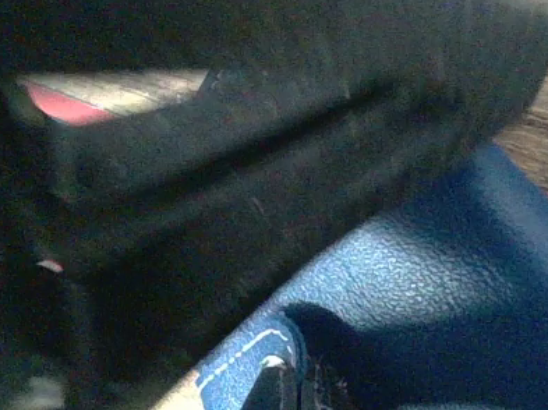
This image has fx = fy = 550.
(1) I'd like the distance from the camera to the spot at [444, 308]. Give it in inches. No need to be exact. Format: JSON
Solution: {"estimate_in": 3}
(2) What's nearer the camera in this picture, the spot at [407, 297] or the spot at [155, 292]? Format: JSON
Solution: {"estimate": "spot at [155, 292]"}
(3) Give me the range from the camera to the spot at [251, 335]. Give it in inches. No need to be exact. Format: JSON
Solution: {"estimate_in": 4}
